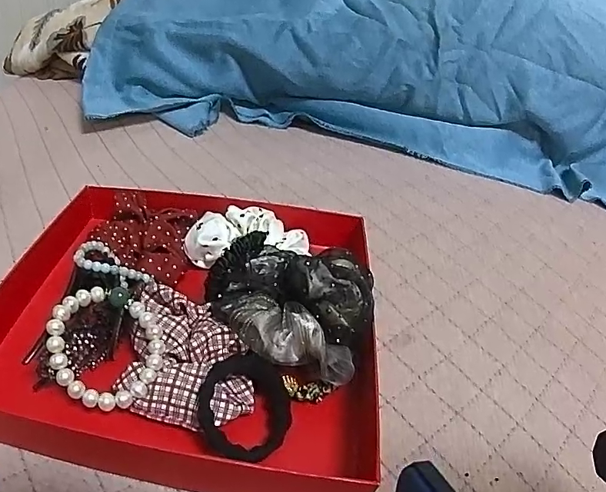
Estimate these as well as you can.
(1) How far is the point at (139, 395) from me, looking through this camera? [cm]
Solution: About 22.2cm from the camera.
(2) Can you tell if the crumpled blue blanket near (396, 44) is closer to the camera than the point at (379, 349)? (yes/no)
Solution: no
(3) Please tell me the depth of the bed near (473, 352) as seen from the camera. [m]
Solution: Looks like 0.320m.
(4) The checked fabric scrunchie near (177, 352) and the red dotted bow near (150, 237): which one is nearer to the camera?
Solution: Going with the checked fabric scrunchie.
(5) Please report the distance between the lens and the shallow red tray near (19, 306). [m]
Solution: Close to 0.274m.
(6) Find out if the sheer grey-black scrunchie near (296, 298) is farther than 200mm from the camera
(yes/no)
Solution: yes
